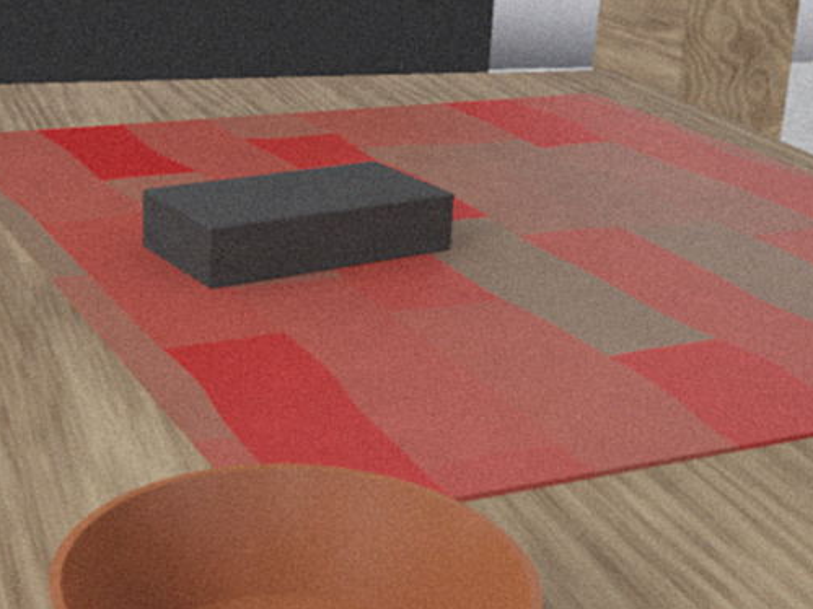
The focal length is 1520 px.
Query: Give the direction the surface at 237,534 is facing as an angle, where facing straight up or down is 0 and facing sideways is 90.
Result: 70°
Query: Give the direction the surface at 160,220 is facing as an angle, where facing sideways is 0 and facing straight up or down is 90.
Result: 0°
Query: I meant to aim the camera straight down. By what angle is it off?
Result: 70°
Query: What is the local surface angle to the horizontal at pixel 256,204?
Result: 0°
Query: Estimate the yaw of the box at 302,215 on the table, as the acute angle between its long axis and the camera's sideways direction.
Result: 35°
